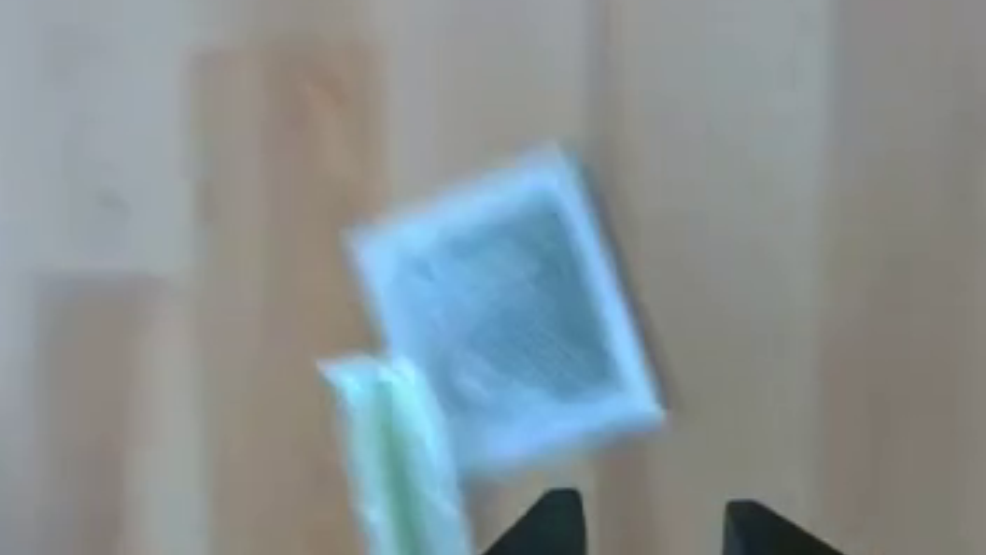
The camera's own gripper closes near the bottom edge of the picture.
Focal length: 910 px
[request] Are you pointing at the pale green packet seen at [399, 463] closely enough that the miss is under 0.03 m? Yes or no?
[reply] no
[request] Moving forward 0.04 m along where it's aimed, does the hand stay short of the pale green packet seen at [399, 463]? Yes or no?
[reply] yes
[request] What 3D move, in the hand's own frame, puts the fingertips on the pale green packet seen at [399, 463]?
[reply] left 0.050 m, down 0.030 m, forward 0.083 m
